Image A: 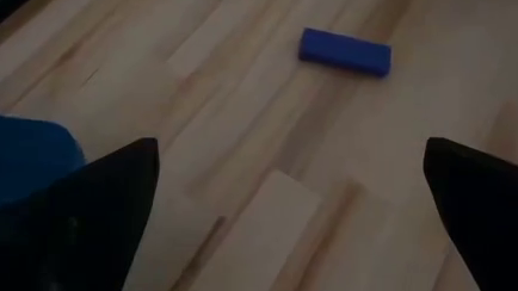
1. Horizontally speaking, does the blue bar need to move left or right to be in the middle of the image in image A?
left
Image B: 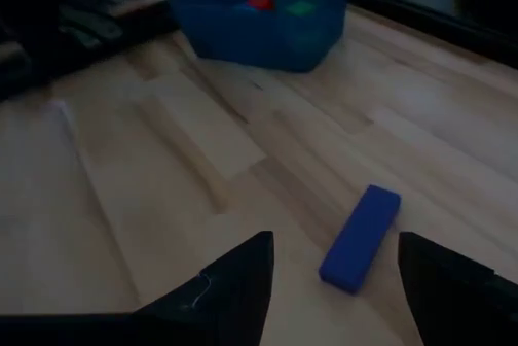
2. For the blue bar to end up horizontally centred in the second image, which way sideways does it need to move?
left
